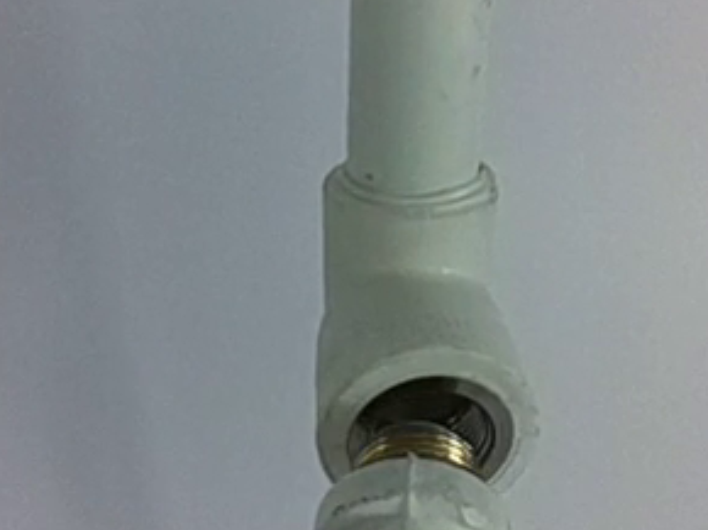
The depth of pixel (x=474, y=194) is 148 mm.
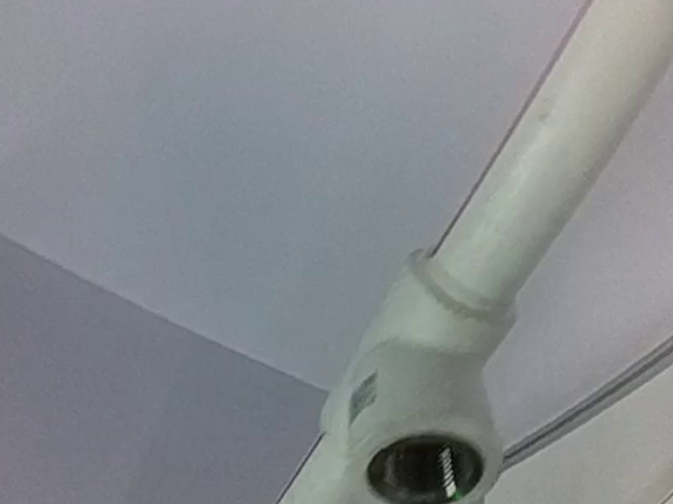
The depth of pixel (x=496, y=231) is 141 mm.
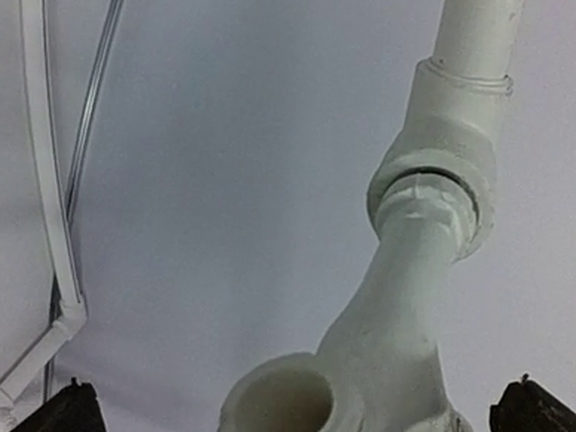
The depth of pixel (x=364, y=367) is 92 mm.
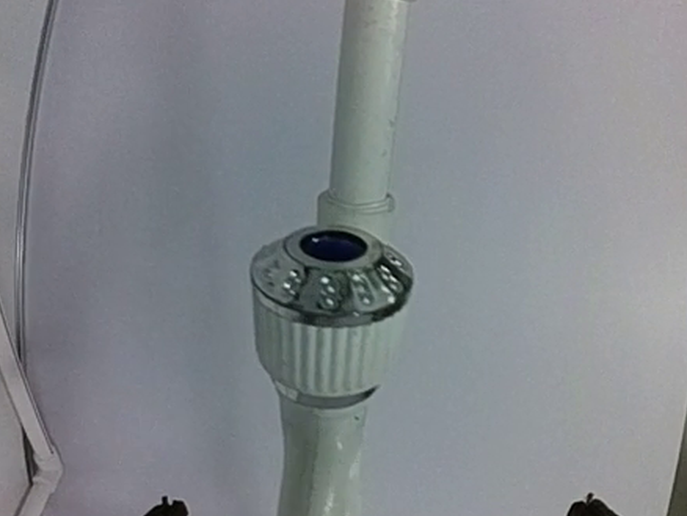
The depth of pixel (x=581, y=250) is 660 mm.
